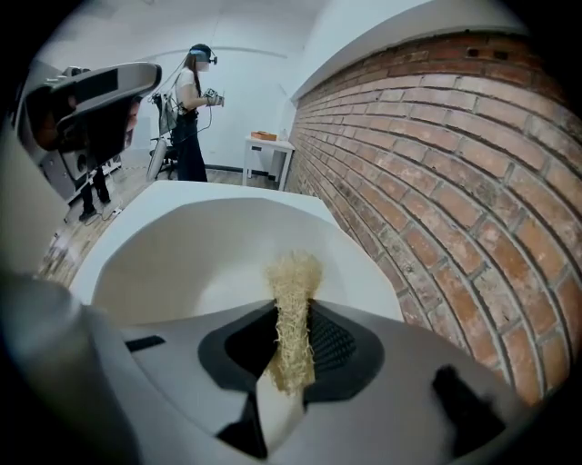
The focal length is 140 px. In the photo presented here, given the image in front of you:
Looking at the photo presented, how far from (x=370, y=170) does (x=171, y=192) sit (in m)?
0.640

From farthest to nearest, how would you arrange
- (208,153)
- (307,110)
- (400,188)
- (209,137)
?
(208,153)
(209,137)
(307,110)
(400,188)

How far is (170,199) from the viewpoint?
29.1 centimetres

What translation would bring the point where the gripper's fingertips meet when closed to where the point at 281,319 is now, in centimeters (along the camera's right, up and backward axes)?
(-0.2, -1.1, 1.5)

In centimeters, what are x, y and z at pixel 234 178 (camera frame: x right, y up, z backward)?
(-102.5, 94.7, -218.1)

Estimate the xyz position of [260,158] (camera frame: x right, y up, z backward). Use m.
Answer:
(-0.629, 1.428, -2.403)

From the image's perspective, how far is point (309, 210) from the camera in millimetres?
427

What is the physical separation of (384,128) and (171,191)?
2.308 feet

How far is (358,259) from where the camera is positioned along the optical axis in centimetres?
18.6

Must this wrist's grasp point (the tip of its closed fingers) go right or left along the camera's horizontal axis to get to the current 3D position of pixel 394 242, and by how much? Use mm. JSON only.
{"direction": "right", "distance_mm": 284}

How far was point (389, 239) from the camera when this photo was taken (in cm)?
34.4

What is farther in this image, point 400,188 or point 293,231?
point 400,188

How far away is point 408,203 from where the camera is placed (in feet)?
0.954

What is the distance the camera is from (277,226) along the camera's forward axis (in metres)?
0.227

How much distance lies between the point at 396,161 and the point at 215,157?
2762 millimetres

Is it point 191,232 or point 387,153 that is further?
point 387,153

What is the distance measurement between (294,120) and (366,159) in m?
2.047

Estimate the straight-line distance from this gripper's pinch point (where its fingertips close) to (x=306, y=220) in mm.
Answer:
141

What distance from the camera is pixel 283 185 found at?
189.7 centimetres

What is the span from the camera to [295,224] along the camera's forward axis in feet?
0.744

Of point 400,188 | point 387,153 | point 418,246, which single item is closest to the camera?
point 418,246

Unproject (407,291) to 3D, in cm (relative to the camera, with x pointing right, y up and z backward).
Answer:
(28.3, -14.4, -26.8)

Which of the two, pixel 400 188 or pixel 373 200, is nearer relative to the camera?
pixel 400 188

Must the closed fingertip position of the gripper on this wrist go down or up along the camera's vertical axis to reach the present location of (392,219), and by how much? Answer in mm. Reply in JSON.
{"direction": "up", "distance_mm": 92}

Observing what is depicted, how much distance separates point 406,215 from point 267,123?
2509mm

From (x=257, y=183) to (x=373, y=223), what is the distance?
2356 millimetres

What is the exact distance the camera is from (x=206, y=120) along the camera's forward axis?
1663mm
